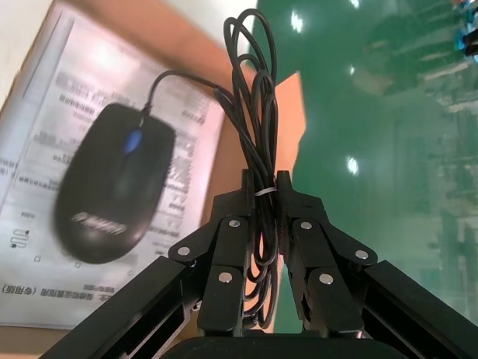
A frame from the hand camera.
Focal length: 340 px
When adding a border on one side to centre the mouse, which side gets the border, right or left?
A: left B: right
A: left
Which side border of the image, left or right, has less space between it and the mouse?
A: left B: right
A: left
